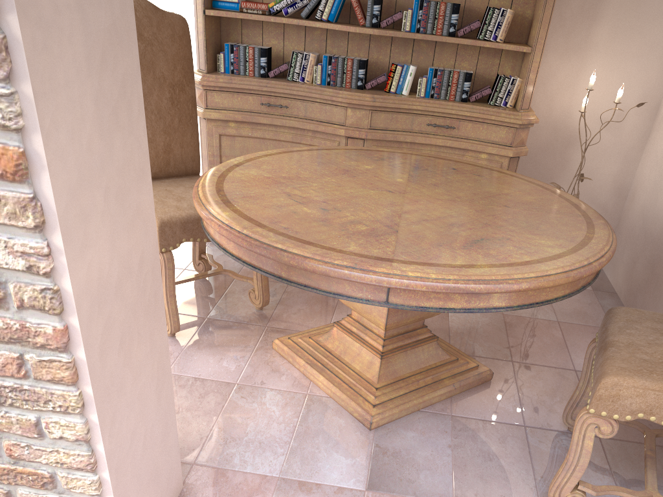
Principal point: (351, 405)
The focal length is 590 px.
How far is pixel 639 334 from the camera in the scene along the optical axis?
1829 mm

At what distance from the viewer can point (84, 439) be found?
1254mm

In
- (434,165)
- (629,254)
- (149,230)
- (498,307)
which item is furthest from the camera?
(629,254)

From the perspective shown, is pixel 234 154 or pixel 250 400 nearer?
pixel 250 400

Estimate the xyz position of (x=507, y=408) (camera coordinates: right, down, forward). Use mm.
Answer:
(640, 14, 2400)

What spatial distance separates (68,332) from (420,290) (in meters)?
0.87

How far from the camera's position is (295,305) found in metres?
2.99

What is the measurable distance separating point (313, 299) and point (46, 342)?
202 cm

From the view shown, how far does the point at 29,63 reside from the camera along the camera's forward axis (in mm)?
862

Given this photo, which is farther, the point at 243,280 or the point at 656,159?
the point at 656,159

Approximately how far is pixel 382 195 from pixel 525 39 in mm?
1775

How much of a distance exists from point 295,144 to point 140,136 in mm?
2347

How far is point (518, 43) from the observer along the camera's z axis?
10.2 feet

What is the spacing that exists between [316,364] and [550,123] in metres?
2.17

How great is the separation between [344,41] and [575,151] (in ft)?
4.83

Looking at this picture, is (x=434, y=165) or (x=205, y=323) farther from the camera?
(x=205, y=323)

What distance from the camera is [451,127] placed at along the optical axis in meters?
3.20

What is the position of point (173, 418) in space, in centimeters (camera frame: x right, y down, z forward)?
(-51, 4, 169)

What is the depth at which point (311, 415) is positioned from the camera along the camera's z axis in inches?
88.2

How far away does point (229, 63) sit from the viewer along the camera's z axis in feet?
10.6

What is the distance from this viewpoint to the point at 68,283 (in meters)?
1.06

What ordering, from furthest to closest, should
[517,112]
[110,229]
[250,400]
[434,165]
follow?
[517,112]
[434,165]
[250,400]
[110,229]

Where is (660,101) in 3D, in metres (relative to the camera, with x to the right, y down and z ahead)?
(1.72, -1.69, 3.26)
